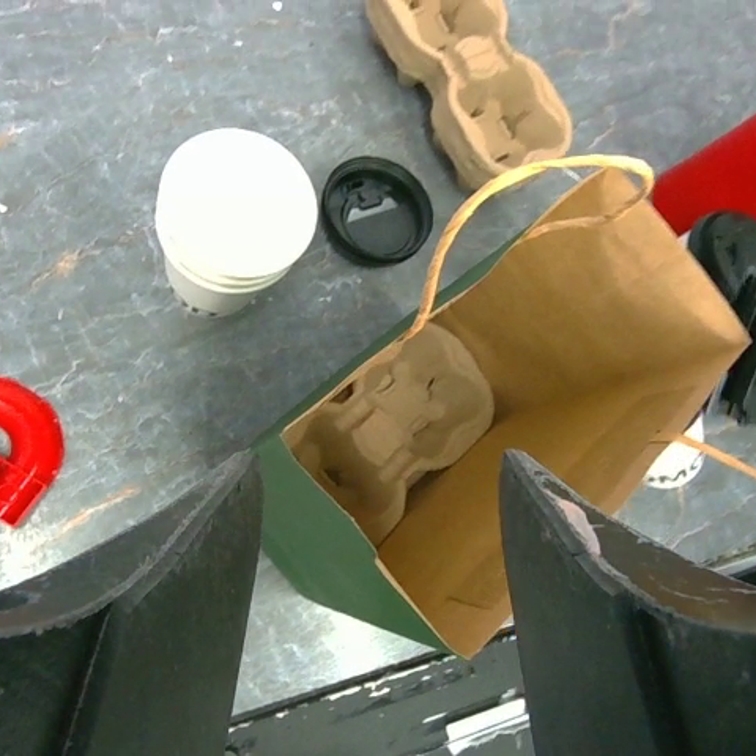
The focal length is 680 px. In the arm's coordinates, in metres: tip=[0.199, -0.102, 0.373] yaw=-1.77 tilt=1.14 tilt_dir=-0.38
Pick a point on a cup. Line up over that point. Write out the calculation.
Cup: at (235, 208)
Going straight down, the gripper lands at: (202, 515)
Offset right in the picture ≈ -0.006 m (as if seen from straight overhead; perspective puts the point's pixel right of the landing spot)
Offset up in the picture ≈ 0.164 m
Picture right, in the arm's axes = (cos(yaw), sin(yaw)) = (cos(-1.77), sin(-1.77)) = (-0.198, -0.980)
Picture up, in the arm's axes = (-sin(yaw), cos(yaw)) = (0.980, -0.198)
Move = offset right × picture right + offset up × picture up = -0.006 × (-0.198, -0.980) + 0.164 × (0.980, -0.198) = (0.162, -0.027) m
Goal = tip + move = (0.199, -0.102) + (0.162, -0.027) = (0.361, -0.129) m
Distance to move = √(0.162² + (-0.027)²) = 0.164 m
Already lined up (within 0.02 m)? 0.164 ≥ 0.02, so no
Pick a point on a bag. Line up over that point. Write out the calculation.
Bag: at (564, 358)
Going straight down, the gripper lands at: (202, 515)
Offset right in the picture ≈ 0.209 m
Offset up in the picture ≈ 0.095 m
Picture right, in the arm's axes = (cos(yaw), sin(yaw)) = (cos(-1.77), sin(-1.77)) = (-0.198, -0.980)
Picture up, in the arm's axes = (-sin(yaw), cos(yaw)) = (0.980, -0.198)
Move = offset right × picture right + offset up × picture up = 0.209 × (-0.198, -0.980) + 0.095 × (0.980, -0.198) = (0.052, -0.224) m
Goal = tip + move = (0.199, -0.102) + (0.052, -0.224) = (0.251, -0.326) m
Distance to move = √(0.052² + (-0.224)²) = 0.230 m
Already lined up (within 0.02 m)? 0.230 ≥ 0.02, so no
